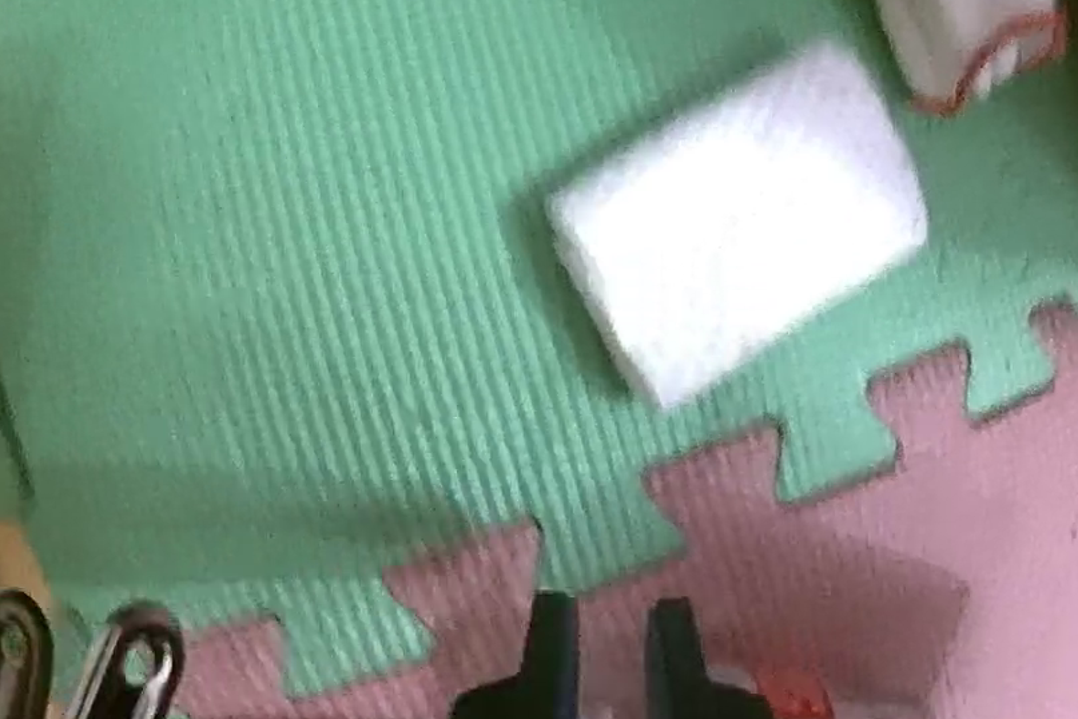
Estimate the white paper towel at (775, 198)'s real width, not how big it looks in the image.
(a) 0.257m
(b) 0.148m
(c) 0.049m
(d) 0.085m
c
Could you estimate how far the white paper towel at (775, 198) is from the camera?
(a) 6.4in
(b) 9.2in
a
